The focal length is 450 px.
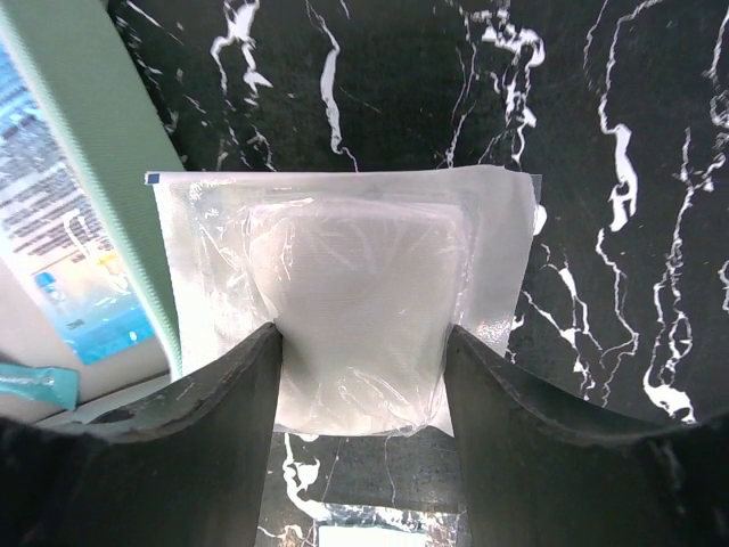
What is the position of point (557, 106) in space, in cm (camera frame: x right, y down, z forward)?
(9.3, -8.4, 21.7)

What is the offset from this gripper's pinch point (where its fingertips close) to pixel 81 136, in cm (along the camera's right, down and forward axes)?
(-9.9, -6.9, 0.5)

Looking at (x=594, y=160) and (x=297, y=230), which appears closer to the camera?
(x=297, y=230)

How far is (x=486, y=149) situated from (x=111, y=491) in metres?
0.213

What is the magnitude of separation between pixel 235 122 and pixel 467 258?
154mm

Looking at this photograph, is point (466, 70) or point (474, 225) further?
point (466, 70)

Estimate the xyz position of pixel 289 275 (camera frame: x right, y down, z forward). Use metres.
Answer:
(-0.023, -0.001, 0.131)

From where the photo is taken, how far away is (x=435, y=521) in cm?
27.7

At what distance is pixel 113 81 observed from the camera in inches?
7.40

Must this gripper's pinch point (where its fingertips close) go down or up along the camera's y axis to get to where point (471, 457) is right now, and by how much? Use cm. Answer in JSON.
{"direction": "down", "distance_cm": 2.5}

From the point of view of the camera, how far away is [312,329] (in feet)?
0.449

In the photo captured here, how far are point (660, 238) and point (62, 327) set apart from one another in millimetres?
324

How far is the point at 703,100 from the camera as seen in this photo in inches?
8.42

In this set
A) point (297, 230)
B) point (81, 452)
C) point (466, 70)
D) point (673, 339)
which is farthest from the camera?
point (673, 339)

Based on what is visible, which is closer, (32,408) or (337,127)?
(337,127)

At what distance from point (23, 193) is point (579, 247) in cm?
27.9

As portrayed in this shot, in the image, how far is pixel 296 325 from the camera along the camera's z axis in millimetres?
136

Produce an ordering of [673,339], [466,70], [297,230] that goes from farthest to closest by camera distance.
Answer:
[673,339] > [466,70] > [297,230]

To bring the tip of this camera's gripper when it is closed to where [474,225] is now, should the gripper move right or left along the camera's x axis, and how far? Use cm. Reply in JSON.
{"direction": "right", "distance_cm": 3.3}

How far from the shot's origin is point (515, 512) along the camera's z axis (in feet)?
0.257

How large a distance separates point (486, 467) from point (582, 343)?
0.580ft

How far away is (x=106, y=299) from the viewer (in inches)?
9.14

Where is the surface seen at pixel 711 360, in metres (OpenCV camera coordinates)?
(0.190, 0.046, 0.245)

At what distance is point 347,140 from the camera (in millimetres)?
226

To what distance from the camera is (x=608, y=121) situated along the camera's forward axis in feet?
0.715

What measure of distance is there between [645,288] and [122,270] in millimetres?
274

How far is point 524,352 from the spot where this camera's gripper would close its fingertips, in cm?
13.5
